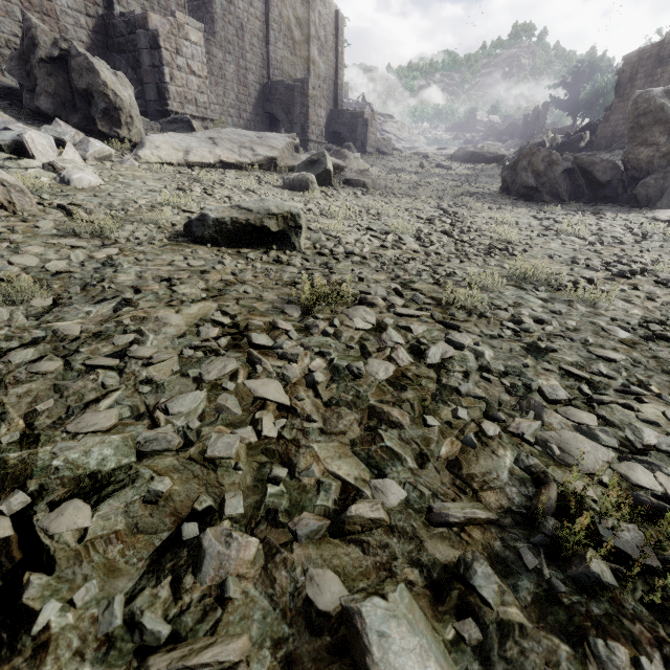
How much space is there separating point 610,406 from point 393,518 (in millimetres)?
1237

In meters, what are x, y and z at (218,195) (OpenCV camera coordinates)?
(-2.06, -2.47, 5.92)

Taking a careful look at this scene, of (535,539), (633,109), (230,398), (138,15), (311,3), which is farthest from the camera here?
(311,3)

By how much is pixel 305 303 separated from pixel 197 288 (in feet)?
2.69

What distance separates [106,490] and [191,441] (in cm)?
27

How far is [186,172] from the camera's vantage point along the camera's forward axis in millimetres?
7336

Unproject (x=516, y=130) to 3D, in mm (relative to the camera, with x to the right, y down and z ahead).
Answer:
(35378, -39864, 65250)

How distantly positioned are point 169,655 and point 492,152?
1543 inches

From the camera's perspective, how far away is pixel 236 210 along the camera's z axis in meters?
3.34

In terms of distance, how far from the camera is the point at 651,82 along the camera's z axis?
23.1 meters

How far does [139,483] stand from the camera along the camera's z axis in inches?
39.8

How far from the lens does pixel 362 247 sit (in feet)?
13.2

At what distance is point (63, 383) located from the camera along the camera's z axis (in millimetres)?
1366

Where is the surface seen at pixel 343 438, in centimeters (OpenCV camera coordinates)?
(3, 38, 125)

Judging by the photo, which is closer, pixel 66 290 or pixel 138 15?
pixel 66 290

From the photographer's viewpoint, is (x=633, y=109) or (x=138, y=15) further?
(x=138, y=15)

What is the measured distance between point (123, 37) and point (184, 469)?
17.3 meters

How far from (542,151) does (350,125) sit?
67.4ft

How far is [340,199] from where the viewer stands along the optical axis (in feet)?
25.0

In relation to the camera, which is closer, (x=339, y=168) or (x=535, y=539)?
(x=535, y=539)

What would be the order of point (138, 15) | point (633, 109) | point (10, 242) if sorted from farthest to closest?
point (138, 15) → point (633, 109) → point (10, 242)

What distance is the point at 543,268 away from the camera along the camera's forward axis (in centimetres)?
332

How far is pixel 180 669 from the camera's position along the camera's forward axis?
63 centimetres
